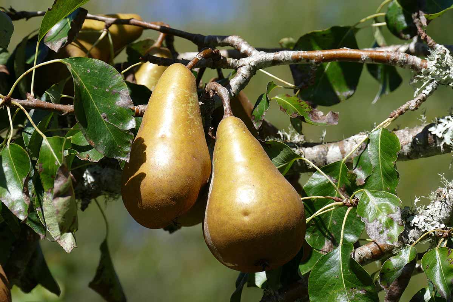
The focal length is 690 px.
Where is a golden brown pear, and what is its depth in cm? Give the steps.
Location: (167, 153)
Edge pixels: (153, 227), (183, 66)
Size in pixels = sqrt((183 - 153)^2 + (227 - 66)^2) = 164 px
True size: about 11.3 cm
Depth = focal length * true size / size in pixels = 690 * 11.3 / 164 = 47.5 cm
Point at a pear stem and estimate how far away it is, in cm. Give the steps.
Location: (221, 95)
Edge pixels: (210, 82), (232, 116)
Size in pixels = sqrt((232 - 210)^2 + (116 - 82)^2) = 40 px
True size: about 3.1 cm
Depth = focal length * true size / size in pixels = 690 * 3.1 / 40 = 53.5 cm
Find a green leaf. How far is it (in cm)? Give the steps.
Location: (102, 107)
Edge pixels: (84, 58), (122, 159)
Size in pixels = sqrt((122 - 84)^2 + (159 - 58)^2) = 108 px
True size: about 7.6 cm
Depth = focal length * true size / size in pixels = 690 * 7.6 / 108 = 48.6 cm
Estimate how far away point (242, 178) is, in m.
0.464
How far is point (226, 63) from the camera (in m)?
0.566
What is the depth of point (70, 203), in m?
0.437
